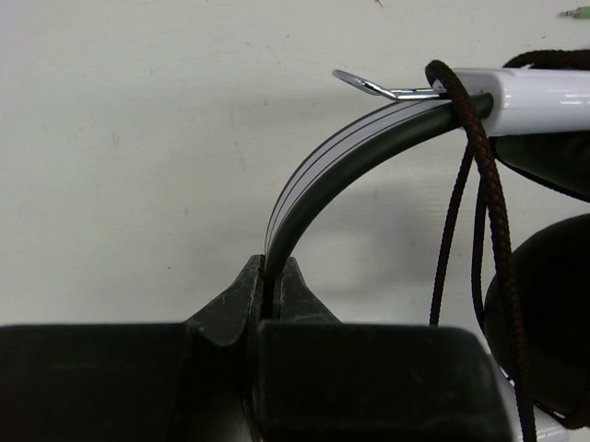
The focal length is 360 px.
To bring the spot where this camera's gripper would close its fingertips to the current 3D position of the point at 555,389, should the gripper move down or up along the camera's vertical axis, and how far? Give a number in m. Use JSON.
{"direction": "down", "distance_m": 0.050}

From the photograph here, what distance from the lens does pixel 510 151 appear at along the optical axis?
127 millimetres

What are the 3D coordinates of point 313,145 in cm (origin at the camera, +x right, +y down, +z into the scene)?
(2.3, -7.1, 32.4)

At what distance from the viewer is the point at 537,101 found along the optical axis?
95 mm

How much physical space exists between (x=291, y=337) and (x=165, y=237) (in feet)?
1.013

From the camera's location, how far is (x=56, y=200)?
0.328 m

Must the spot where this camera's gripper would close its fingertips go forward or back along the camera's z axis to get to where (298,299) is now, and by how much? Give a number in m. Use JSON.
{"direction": "back", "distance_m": 0.054}

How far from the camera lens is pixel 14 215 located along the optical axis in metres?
0.328

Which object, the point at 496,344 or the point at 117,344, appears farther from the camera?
the point at 496,344

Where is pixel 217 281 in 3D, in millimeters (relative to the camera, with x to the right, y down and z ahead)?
(-62, 50, 318)

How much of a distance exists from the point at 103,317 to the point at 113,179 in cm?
12.4

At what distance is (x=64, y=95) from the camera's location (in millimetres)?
335

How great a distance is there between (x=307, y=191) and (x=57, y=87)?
1.117ft

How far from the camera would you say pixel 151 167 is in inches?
12.89

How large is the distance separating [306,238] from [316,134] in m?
0.094

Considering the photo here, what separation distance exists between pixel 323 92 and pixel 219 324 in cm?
29.0

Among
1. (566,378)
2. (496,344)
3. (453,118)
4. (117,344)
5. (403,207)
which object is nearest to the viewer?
(117,344)

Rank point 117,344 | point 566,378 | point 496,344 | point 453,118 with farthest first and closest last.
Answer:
point 496,344, point 566,378, point 453,118, point 117,344

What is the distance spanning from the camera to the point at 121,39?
338mm

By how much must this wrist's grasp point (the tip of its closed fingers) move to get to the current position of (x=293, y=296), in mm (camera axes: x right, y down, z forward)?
(7, 3, -51)

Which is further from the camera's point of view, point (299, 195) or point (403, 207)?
point (403, 207)

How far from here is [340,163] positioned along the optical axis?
102 millimetres

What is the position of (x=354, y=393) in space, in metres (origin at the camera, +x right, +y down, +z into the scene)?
(0.006, 0.014, 0.031)

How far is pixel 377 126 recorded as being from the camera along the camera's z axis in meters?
0.102

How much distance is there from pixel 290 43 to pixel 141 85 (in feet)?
0.471

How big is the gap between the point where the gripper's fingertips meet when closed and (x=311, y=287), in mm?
172

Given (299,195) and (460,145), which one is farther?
(460,145)
